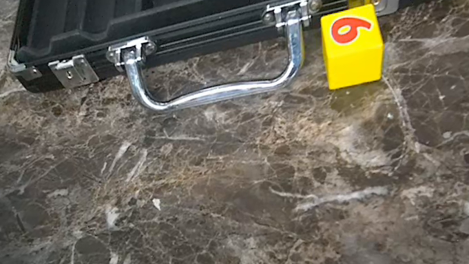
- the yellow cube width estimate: 3.0 cm.
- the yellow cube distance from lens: 24.1 cm.
